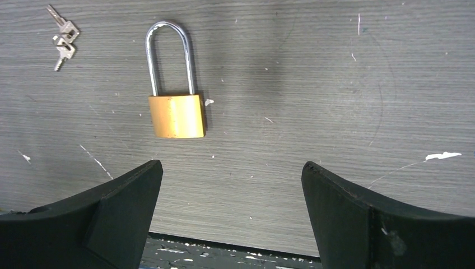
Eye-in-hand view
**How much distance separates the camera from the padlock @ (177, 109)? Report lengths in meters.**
0.245

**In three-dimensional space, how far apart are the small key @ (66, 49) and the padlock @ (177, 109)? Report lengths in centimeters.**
13.9

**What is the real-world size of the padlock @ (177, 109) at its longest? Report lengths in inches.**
4.5

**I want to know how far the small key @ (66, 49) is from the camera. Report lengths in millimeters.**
257

